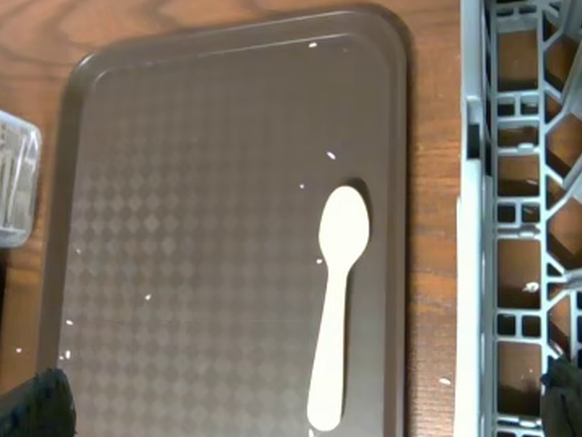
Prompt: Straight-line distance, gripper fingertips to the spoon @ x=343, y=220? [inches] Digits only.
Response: 10.5

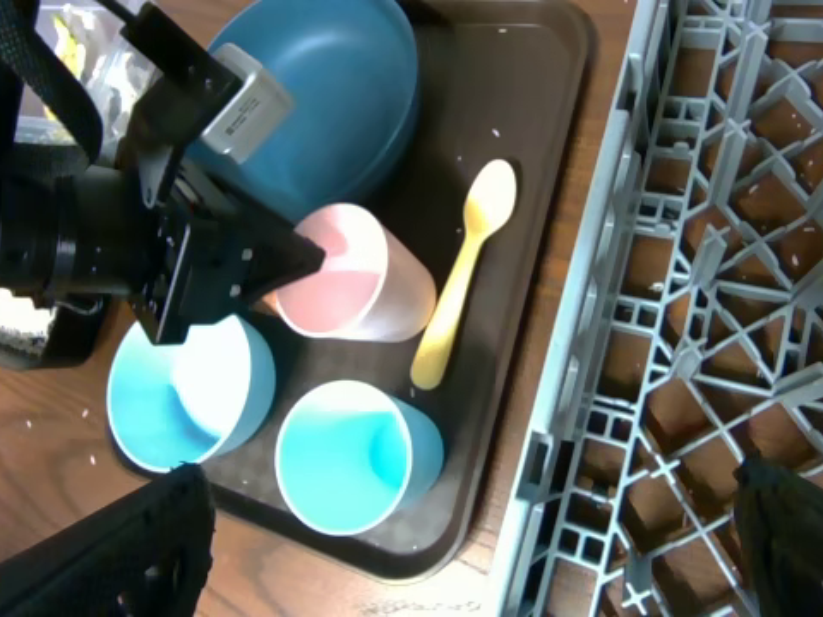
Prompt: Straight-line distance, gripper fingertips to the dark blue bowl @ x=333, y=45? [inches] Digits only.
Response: 17.6

